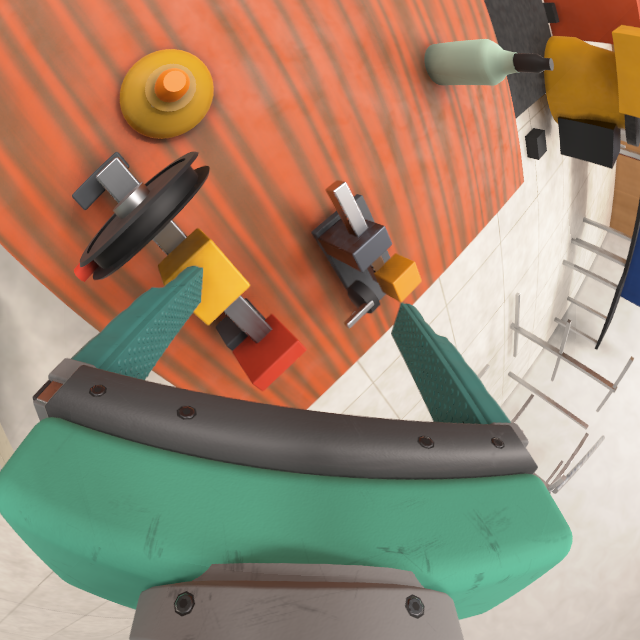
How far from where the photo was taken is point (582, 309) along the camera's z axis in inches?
172.21

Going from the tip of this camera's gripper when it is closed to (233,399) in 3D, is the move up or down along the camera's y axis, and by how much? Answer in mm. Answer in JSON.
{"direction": "down", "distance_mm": 31}

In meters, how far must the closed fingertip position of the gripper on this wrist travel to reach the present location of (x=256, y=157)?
0.192

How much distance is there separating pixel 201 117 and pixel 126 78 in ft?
0.270

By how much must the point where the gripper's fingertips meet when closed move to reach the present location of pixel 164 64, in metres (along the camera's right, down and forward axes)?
(-0.117, -0.201, -0.017)

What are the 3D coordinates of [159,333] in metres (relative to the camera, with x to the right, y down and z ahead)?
(-0.072, 0.006, 0.134)

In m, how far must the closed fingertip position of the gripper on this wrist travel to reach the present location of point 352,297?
0.182

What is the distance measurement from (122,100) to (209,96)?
0.262 ft

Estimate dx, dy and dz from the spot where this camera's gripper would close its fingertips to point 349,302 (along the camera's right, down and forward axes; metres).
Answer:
(0.055, -0.014, 0.265)

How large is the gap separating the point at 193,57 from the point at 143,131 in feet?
0.268

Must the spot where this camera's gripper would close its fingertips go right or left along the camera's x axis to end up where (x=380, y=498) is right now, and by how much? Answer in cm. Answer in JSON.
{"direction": "right", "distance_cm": 2.4}

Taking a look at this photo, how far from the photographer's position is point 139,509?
0.140 ft

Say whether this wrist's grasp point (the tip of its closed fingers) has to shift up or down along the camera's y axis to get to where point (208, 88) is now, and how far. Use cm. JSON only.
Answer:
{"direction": "up", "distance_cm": 19.6}

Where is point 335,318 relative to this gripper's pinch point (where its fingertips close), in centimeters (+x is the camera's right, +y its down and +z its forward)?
(3.5, 1.0, 26.4)

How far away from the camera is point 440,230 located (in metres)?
0.514

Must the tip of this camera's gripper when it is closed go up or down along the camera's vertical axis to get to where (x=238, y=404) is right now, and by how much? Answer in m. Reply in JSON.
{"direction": "down", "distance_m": 0.032}

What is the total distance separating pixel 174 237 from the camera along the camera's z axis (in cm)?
23.2

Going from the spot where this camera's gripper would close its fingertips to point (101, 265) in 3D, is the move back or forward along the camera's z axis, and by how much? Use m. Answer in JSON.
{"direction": "back", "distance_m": 0.046}

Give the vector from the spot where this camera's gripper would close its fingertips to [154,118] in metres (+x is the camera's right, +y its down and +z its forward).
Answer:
(-0.128, -0.159, 0.006)

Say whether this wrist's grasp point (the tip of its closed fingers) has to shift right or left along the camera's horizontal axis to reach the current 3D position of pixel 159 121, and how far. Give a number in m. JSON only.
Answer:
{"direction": "left", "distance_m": 0.124}
